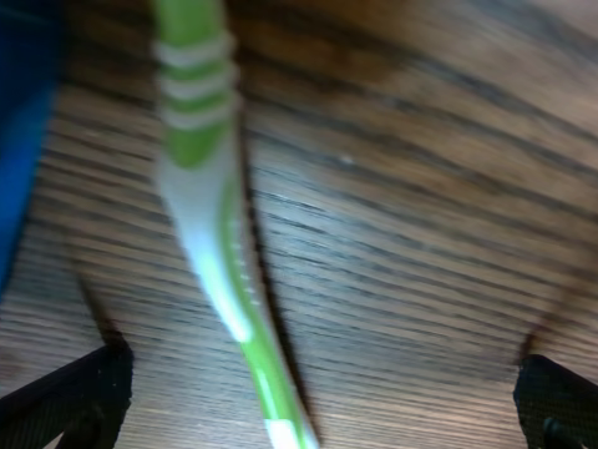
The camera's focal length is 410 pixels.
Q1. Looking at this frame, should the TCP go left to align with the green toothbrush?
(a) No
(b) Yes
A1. (b)

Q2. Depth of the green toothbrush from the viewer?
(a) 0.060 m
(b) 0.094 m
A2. (a)

